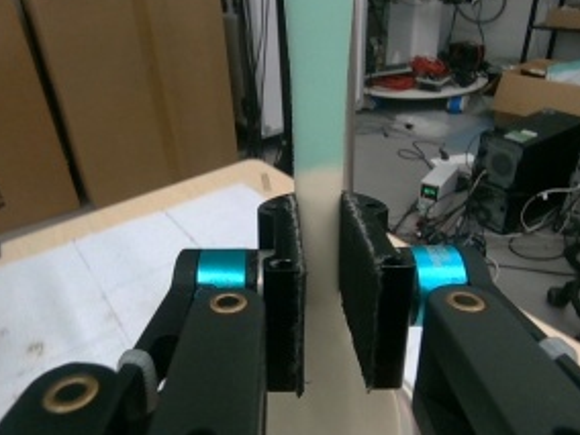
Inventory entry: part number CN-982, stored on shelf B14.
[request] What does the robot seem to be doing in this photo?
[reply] The gripper seems to be holding a long, pale object that is green towards the top.
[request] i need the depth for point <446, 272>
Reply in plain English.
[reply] The camera depth at point <446, 272> is 7.5cm.
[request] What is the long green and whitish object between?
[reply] The two black gripper fingers
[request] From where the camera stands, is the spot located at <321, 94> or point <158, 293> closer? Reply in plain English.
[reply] Between the spot located at <321, 94> and point <158, 293>, the lens is nearest to the spot located at <321, 94>.
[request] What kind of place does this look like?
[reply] A cluttered lab or workshop
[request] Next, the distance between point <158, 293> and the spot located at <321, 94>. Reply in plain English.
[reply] In the real scene, point <158, 293> and the spot located at <321, 94> are separated by 44.1cm, point to point.
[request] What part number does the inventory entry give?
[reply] CN-982
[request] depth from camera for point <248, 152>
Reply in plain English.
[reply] The distance between the camera and point <248, 152> comes out to 243.7cm.
